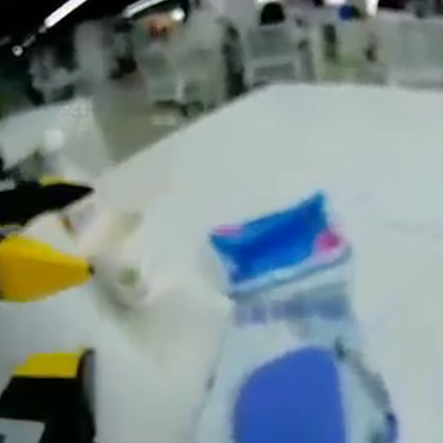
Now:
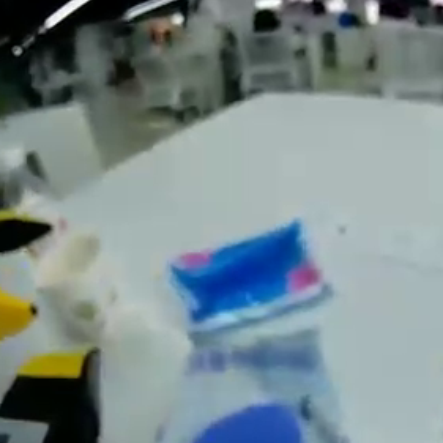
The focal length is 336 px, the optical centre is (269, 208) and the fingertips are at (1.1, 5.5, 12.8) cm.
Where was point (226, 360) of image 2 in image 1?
[266, 313]
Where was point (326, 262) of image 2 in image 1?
[347, 227]
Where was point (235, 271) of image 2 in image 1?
[269, 238]
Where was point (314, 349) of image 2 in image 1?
[344, 298]
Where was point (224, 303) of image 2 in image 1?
[260, 266]
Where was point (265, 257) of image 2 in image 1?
[294, 225]
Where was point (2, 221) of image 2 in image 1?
[51, 185]
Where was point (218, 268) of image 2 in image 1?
[253, 236]
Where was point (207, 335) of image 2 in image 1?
[245, 294]
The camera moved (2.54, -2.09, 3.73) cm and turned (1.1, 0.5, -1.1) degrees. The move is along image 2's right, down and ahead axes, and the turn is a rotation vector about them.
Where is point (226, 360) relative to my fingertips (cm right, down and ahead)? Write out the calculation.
Match in image 1: (266, 313)
Lens distortion: too large to triangulate
Depth ≈ 23.0 cm
Right of the camera ≈ -3.2 cm
Down from the camera ≈ 11.3 cm
Offset = (right, down, depth) − fingertips = (-3.2, 11.3, 23.0) − (1.1, 5.5, 12.8) = (-4.3, 5.8, 10.2) cm
Would the fingertips close on that exact spot? no
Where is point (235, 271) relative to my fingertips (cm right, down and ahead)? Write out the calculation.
Match in image 1: (269, 238)
Lens distortion: small
With the camera's turn undone = (269, 238) rotated by (-1.1, -0.5, 1.1) degrees = (265, 244)
Shift in x = 265 − 235 = 30 px
Pixels from centre = 265 − 269 = -4 px
Depth = (focal length × move right − pixels from centre × move ahead) ÷ shift = (336 × 2.54 − (-4) × 3.73) ÷ 30 = (853.44 − (-14.92)) ÷ 30 = 868.36 ÷ 30 = 28.9 cm
Right of the camera ≈ -2.9 cm
Down from the camera ≈ 5.6 cm
Offset = (right, down, depth) − fingertips = (-2.9, 5.6, 28.9) − (1.1, 5.5, 12.8) = (-4.0, 0.1, 16.1) cm
Would the fingertips close on that exact spot? no
